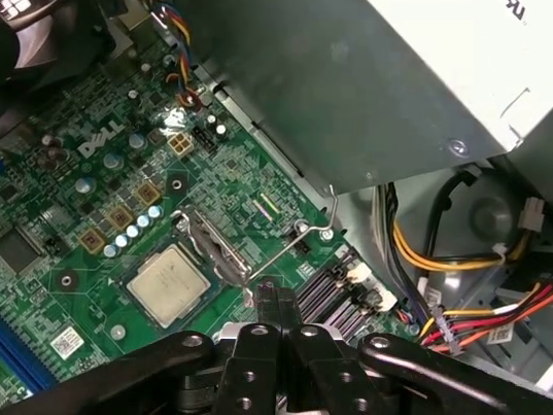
<question>If a pointer landed on the grey power supply when it was meant for the cpu, which direction would correct it, right or left?</question>
<answer>left</answer>
<question>A scanner reads this picture one horizontal line at a time, beginning with the top line. Which of the grey power supply or the cpu does it reach first?</question>
<answer>the grey power supply</answer>
<question>After exchanging the positions of the cpu and the grey power supply, would the camera see the grey power supply as the nearer of the two?</question>
<answer>no</answer>
<question>Would it be accurate to say the grey power supply is farther from the camera than the cpu?</question>
<answer>no</answer>
<question>If I pad the canvas so the cpu ends up centred, which side needs the extra padding, right or left?</question>
<answer>left</answer>
<question>After a pan to centre the grey power supply that goes twice as far as needed, on which side of centre does the grey power supply end up, right or left?</question>
<answer>left</answer>
